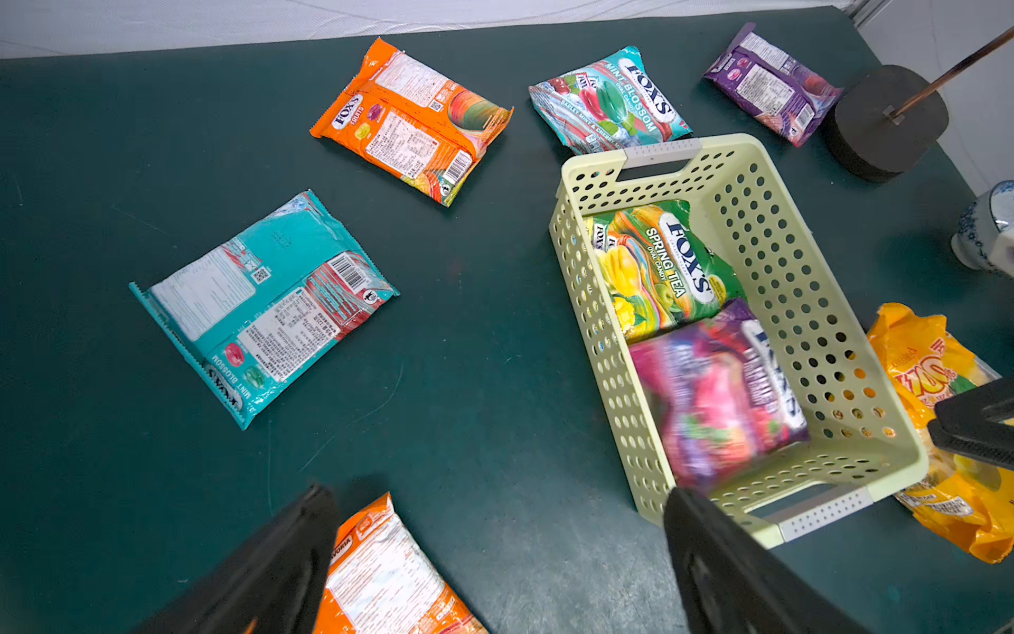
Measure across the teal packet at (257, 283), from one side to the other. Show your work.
Actual size ~ 12.5 cm
Opposite edges: (224, 242), (318, 358)
Size in the image = sqrt((318 - 224)**2 + (358 - 242)**2) = 149 px
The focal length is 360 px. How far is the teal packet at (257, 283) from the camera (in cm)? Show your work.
Depth = focal length * actual size / size in the image = 360 * 12.5 / 149 = 30.2 cm
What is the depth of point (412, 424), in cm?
29.4
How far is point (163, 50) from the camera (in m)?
0.373
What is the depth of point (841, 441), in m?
0.303
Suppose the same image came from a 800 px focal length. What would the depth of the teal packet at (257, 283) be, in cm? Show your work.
Depth = focal length * actual size / size in the image = 800 * 12.5 / 149 = 67.1 cm
